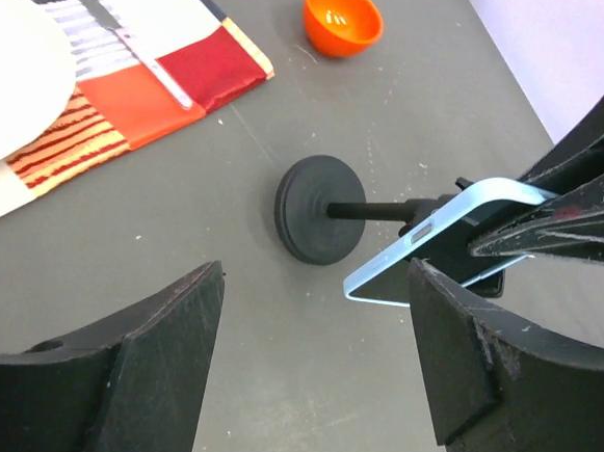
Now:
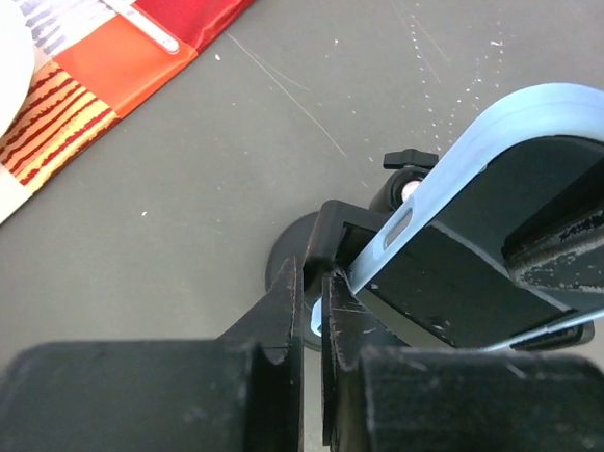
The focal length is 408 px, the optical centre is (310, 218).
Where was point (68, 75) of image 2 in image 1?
[87, 101]
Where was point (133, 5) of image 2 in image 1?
[157, 60]
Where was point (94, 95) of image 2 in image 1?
[110, 125]
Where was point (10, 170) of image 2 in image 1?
[16, 172]
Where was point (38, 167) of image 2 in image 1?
[48, 175]
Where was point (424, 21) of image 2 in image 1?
[377, 136]
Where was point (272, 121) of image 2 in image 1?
[258, 183]
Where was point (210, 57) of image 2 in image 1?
[215, 120]
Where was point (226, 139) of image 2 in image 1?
[219, 189]
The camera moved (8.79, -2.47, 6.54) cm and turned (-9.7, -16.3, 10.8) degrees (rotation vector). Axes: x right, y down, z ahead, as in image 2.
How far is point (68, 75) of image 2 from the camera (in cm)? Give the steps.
Same point in image 1: (87, 101)
Lens distortion: small
Corrected for the turn = (87, 101) rotated by (9.7, 16.3, -10.8) degrees = (190, 72)
Disparity in x = 190 - 68 = 122 px
Pixels from centre = 190 - 310 = -120 px
Depth = (focal length × move right - pixels from centre × move ahead) / disparity = (408 × 8.79 - (-120) × 6.54) / 122 = (3586.32 - (-784.8)) / 122 = 4371.12 / 122 = 35.8 cm
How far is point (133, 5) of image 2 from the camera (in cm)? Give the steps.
Same point in image 1: (157, 60)
Lens distortion: small
Corrected for the turn = (157, 60) rotated by (9.7, 16.3, -10.8) degrees = (240, 12)
Disparity in x = 240 - 133 = 107 px
Pixels from centre = 240 - 310 = -70 px
Depth = (focal length × move right - pixels from centre × move ahead) / disparity = (408 × 8.79 - (-70) × 6.54) / 107 = (3586.32 - (-457.8)) / 107 = 4044.12 / 107 = 37.8 cm
